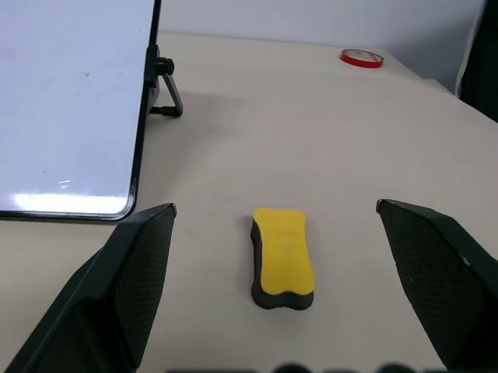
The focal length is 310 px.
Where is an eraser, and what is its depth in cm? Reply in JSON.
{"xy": [282, 257], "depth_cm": 19.0}
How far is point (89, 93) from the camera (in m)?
0.230
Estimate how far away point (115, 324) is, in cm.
6.1
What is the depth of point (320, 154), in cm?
31.9
